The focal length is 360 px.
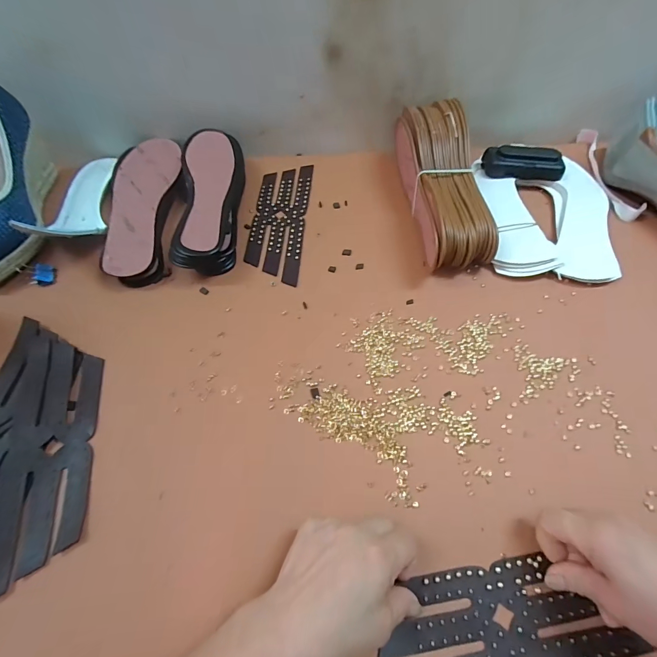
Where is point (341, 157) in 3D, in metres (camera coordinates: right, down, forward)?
(0.020, -0.256, 0.536)

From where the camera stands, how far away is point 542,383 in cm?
36.3

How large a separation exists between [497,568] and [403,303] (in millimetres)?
258

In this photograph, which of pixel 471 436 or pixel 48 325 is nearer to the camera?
pixel 471 436

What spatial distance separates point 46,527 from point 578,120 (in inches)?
32.59

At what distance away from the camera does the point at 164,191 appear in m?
0.456

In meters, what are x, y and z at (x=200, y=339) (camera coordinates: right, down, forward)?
(-0.136, 0.012, 0.380)

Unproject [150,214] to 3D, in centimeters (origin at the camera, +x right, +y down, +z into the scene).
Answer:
(-21.5, -13.7, 43.0)

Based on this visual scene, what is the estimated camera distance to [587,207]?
0.472 m

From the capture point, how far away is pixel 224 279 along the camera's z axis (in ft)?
1.385

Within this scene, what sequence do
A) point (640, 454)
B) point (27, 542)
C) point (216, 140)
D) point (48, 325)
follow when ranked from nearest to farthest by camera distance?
point (27, 542), point (640, 454), point (48, 325), point (216, 140)

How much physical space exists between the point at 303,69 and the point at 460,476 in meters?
0.593

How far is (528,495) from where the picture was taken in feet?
1.020

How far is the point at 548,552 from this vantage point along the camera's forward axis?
0.281 meters

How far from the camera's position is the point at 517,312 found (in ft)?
1.337

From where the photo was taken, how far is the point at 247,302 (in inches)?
15.95

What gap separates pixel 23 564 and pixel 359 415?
0.291 metres

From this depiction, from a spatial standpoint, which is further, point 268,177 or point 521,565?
point 268,177

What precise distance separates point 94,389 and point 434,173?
44.6 cm

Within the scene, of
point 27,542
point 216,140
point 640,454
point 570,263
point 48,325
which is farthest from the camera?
point 216,140

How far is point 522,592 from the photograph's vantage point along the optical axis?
10.79 inches

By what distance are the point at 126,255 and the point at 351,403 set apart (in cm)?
29.5

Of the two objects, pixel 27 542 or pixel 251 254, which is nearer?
pixel 27 542
